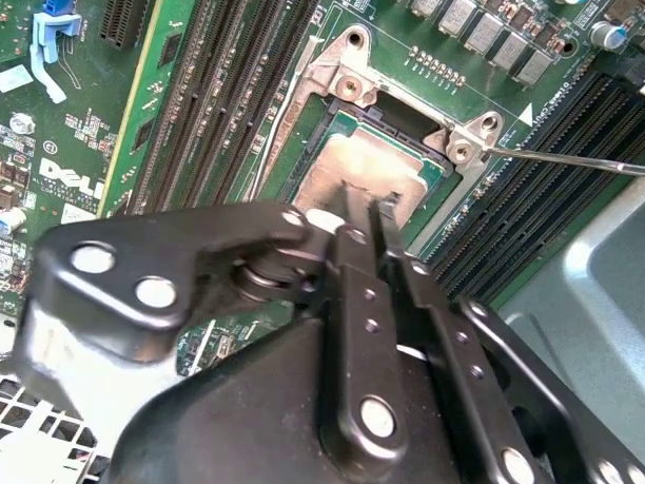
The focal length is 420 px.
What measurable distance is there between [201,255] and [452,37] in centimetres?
10.4

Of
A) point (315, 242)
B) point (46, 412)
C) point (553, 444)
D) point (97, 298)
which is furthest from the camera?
point (46, 412)

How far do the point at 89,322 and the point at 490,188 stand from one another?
0.470 ft

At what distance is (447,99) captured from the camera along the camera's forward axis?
143 mm

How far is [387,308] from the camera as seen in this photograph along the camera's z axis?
0.295ft

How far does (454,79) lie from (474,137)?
2.1cm

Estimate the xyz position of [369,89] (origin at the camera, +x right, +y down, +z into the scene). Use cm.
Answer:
(1.6, -5.1, 13.7)

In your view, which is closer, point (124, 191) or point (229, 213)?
point (229, 213)

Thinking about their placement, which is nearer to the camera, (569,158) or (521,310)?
(569,158)

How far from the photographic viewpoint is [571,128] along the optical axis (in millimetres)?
147

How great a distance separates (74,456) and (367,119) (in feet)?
0.785

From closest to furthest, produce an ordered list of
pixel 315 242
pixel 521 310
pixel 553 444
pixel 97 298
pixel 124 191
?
pixel 97 298 → pixel 553 444 → pixel 315 242 → pixel 124 191 → pixel 521 310

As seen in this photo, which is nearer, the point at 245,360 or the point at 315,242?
the point at 245,360

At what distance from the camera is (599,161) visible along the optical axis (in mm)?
106

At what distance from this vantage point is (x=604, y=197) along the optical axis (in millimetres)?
164

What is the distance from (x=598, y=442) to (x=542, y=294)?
103 millimetres

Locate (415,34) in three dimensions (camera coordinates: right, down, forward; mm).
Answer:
(30, -67, 132)

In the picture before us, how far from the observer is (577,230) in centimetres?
17.1

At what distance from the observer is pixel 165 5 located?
0.105 metres

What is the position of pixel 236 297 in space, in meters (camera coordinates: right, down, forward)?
(-0.022, 0.014, 0.105)

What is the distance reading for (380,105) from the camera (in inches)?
5.65

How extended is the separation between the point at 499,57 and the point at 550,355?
0.113 m

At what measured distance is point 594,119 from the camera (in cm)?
14.2
